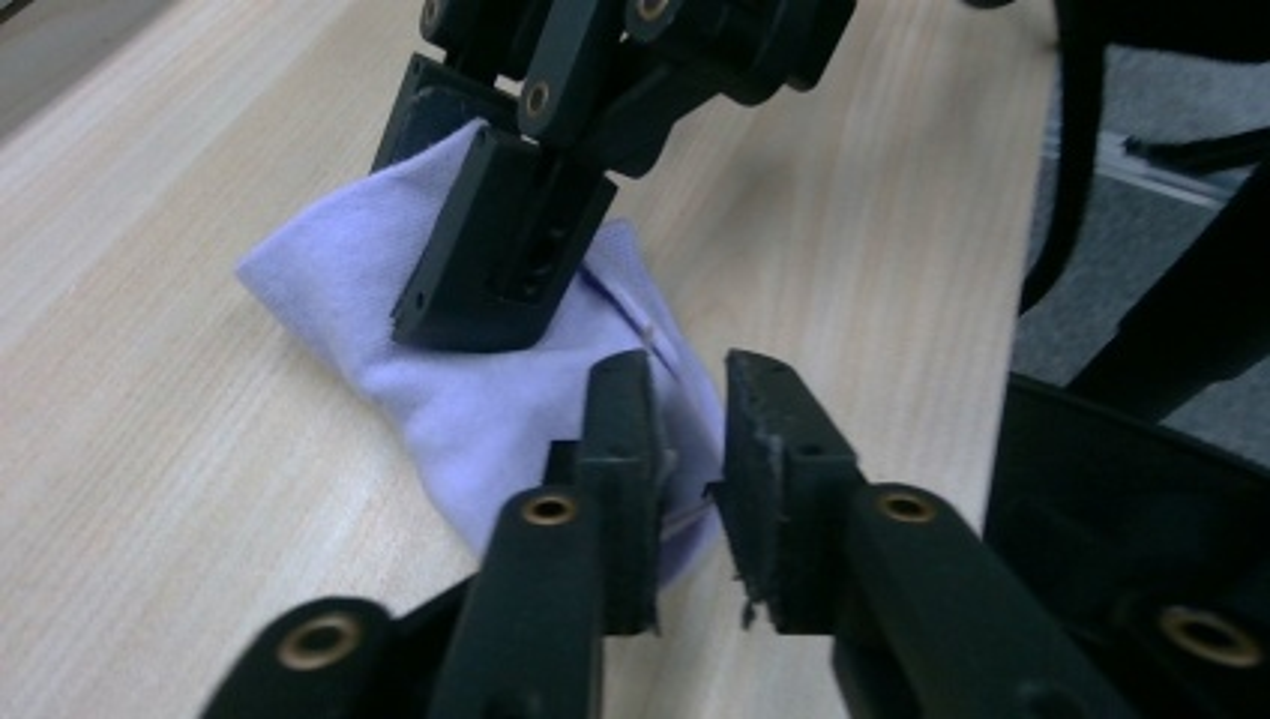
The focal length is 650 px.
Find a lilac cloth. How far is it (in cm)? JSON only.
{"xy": [483, 408], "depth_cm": 10.1}
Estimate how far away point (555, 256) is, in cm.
11.4
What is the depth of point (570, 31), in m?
0.091
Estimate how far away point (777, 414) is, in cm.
8.2
